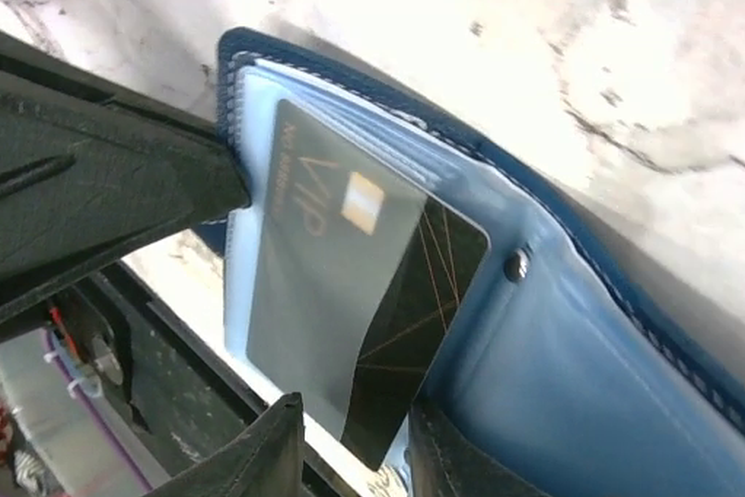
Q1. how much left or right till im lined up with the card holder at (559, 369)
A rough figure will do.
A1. 4 cm to the right

